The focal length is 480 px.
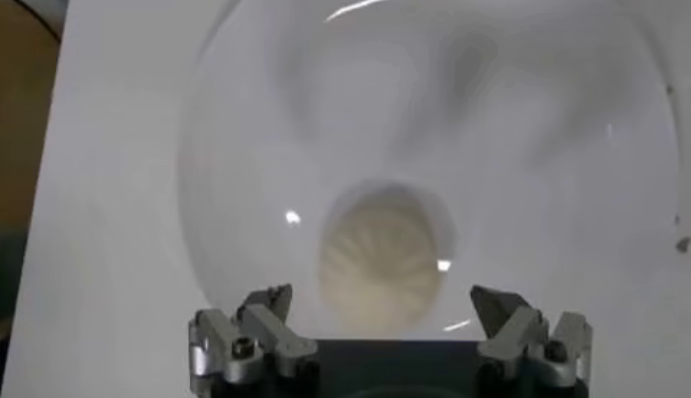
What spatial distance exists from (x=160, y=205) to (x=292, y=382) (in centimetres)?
22.7

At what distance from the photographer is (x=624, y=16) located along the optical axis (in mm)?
274

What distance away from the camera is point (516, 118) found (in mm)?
306

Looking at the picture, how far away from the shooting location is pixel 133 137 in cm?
33.2

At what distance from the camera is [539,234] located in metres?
0.32

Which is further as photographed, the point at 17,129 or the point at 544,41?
the point at 17,129

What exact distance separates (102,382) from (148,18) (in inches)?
10.33

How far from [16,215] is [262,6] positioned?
1104 millimetres

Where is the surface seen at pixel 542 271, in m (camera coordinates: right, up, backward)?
(0.133, -0.049, -0.320)

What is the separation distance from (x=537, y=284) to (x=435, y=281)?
7.2cm

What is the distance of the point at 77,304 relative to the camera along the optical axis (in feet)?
1.15

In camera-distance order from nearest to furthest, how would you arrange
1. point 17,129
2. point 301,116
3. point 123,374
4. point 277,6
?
1. point 277,6
2. point 301,116
3. point 123,374
4. point 17,129

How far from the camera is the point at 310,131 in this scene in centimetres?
31.6

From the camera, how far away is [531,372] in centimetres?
15.2

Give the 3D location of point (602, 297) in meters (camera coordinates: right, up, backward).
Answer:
(0.174, -0.067, -0.317)

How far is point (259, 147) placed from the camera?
0.32 meters

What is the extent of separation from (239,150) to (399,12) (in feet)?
0.44

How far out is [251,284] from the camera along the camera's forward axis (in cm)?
32.8

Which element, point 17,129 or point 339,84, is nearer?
point 339,84

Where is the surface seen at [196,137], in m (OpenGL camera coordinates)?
(-0.094, 0.039, -0.304)

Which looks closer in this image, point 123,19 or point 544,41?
point 544,41

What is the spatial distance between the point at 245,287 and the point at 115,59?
178mm

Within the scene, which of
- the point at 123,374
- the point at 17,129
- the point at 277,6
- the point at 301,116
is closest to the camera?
the point at 277,6
